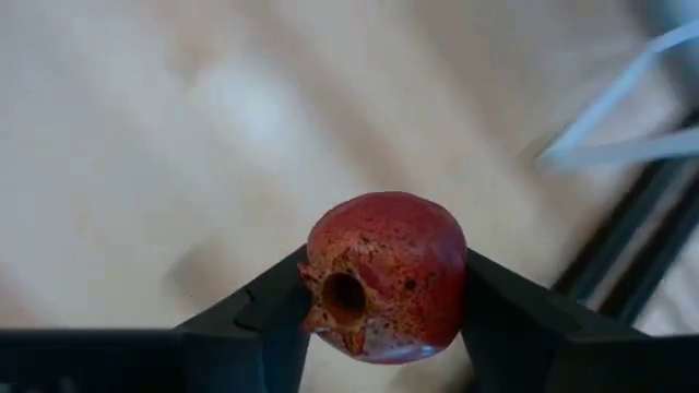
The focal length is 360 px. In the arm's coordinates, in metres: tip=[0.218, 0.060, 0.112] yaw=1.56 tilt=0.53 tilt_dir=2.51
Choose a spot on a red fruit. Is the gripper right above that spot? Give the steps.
Red fruit: at (381, 272)
Spot straight below the gripper: (384, 259)
Offset right in the image ~ -0.014 m
Offset up in the image ~ 0.000 m
Image right, in the arm's axes = (cos(yaw), sin(yaw)) = (cos(1.56), sin(1.56)) = (0.011, 1.000)
Image up, in the arm's axes = (-sin(yaw), cos(yaw)) = (-1.000, 0.011)
Move = offset right * image right + offset up * image up = -0.014 * (0.011, 1.000) + 0.000 * (-1.000, 0.011) = (0.000, -0.014) m
Target = tip + move = (0.218, 0.060) + (0.000, -0.014) = (0.218, 0.046) m
Length of the move = sqrt(0.000**2 + (-0.014)**2) = 0.014 m
Lined up (within 0.02 m)? 0.014 < 0.02, so yes
